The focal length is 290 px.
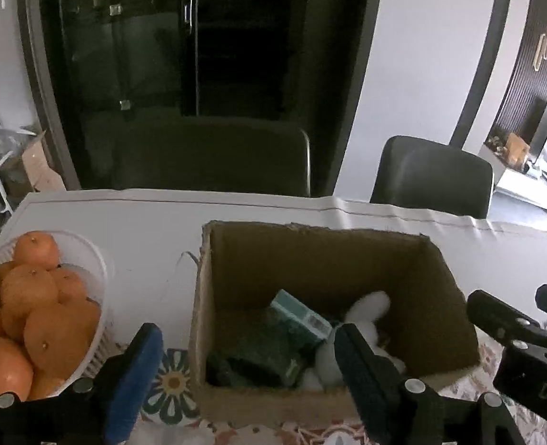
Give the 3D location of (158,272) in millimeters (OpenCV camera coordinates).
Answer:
(-160, 68, 381)

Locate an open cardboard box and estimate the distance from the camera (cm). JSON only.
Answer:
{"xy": [328, 262], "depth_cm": 28.8}

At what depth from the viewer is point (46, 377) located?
188mm

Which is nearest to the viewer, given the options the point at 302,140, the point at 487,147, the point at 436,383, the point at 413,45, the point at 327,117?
the point at 436,383

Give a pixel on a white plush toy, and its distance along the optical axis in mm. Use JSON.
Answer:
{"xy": [368, 307], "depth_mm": 300}

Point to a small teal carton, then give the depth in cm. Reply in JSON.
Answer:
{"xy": [299, 317], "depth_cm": 28.9}

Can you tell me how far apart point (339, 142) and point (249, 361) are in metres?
1.28

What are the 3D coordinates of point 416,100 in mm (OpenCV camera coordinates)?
(693, -600, 1209)

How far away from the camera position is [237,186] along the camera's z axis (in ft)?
1.73

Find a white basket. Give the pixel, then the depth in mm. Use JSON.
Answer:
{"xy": [85, 252], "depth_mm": 317}

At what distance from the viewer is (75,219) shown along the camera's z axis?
43.3 centimetres

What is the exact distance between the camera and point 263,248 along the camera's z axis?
27.1cm

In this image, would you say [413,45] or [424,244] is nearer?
[424,244]

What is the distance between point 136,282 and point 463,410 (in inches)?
15.41

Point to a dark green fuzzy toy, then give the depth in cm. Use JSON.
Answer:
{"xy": [256, 352], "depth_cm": 25.3}

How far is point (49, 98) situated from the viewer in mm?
1058

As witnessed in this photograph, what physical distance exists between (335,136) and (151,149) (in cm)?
108.1

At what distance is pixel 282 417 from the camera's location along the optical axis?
0.22 metres

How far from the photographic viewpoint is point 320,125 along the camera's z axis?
1.51 metres

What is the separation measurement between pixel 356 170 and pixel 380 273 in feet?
4.20

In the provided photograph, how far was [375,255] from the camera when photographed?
0.28 metres

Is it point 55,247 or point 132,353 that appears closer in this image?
point 132,353
